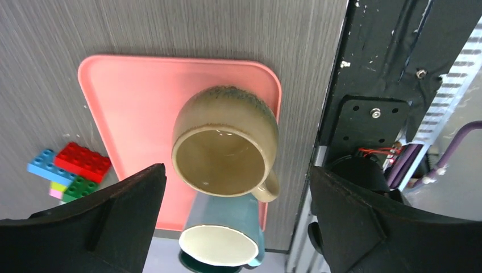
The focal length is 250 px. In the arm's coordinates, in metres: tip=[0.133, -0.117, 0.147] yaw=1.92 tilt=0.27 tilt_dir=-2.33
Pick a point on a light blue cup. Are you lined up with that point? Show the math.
Light blue cup: at (221, 239)
Where the gripper would land: (247, 112)
Error right in the image: about -0.021 m
Error up in the image: about -0.128 m
Image right, in the arm's axes = (cos(yaw), sin(yaw)) = (cos(1.92), sin(1.92)) = (-0.342, 0.940)
Image up, in the arm's axes = (-sin(yaw), cos(yaw)) = (-0.940, -0.342)
Move = error right * image right + error up * image up = -0.021 * (-0.342, 0.940) + (-0.128) * (-0.940, -0.342) = (0.128, 0.024) m
New position = tip + move = (0.133, -0.117) + (0.128, 0.024) = (0.261, -0.093) m
Distance to move = sqrt(0.128^2 + 0.024^2) = 0.130 m
Lined up (within 0.02 m)? 0.130 >= 0.02, so no
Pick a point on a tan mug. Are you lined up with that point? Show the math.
Tan mug: at (213, 122)
Where the gripper would land: (247, 112)
Error right in the image: about -0.026 m
Error up in the image: about -0.001 m
Image right, in the arm's axes = (cos(yaw), sin(yaw)) = (cos(1.92), sin(1.92)) = (-0.342, 0.940)
Image up, in the arm's axes = (-sin(yaw), cos(yaw)) = (-0.940, -0.342)
Move = error right * image right + error up * image up = -0.026 * (-0.342, 0.940) + (-0.001) * (-0.940, -0.342) = (0.010, -0.024) m
New position = tip + move = (0.133, -0.117) + (0.010, -0.024) = (0.143, -0.141) m
Distance to move = sqrt(0.010^2 + (-0.024)^2) = 0.026 m
Lined up (within 0.02 m)? 0.026 >= 0.02, so no
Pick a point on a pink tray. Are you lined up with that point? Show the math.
Pink tray: at (137, 88)
Where the gripper would land: (247, 112)
Error right in the image: about -0.132 m
Error up in the image: about -0.016 m, after correcting for the viewing angle (in raw pixels, the point is above the landing spot)
Image right, in the arm's axes = (cos(yaw), sin(yaw)) = (cos(1.92), sin(1.92)) = (-0.342, 0.940)
Image up, in the arm's axes = (-sin(yaw), cos(yaw)) = (-0.940, -0.342)
Move = error right * image right + error up * image up = -0.132 * (-0.342, 0.940) + (-0.016) * (-0.940, -0.342) = (0.060, -0.119) m
New position = tip + move = (0.133, -0.117) + (0.060, -0.119) = (0.193, -0.236) m
Distance to move = sqrt(0.060^2 + (-0.119)^2) = 0.133 m
Lined up (within 0.02 m)? 0.133 >= 0.02, so no
